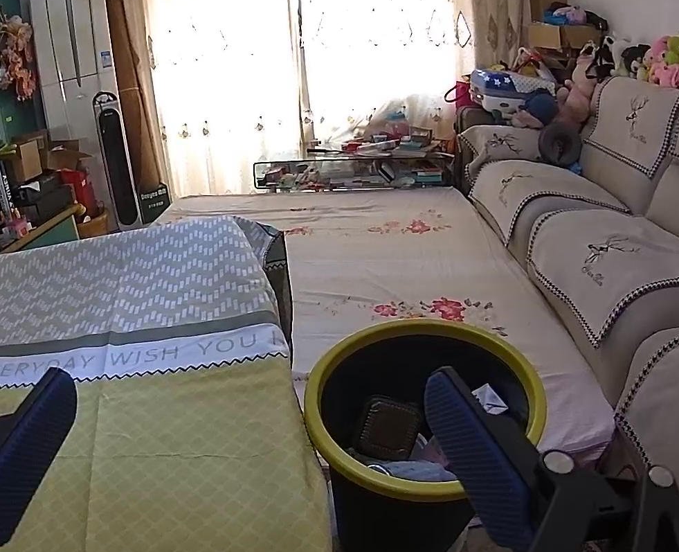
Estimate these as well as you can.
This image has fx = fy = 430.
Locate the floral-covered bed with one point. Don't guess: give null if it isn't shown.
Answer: (x=385, y=244)
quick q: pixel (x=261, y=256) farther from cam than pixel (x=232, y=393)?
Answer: Yes.
